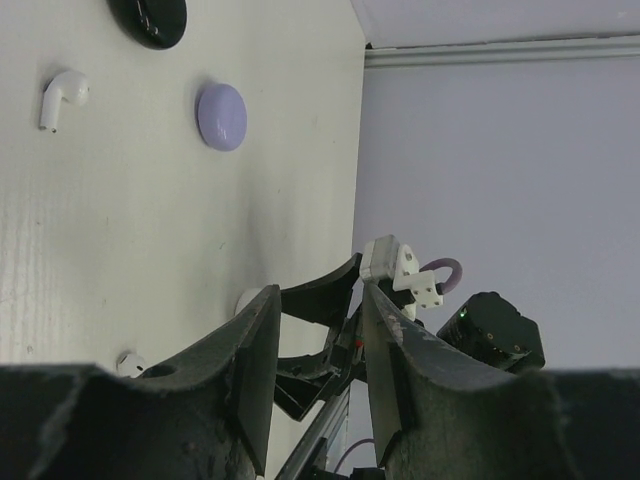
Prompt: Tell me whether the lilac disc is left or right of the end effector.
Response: left

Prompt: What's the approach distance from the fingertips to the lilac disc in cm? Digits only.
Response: 17.0

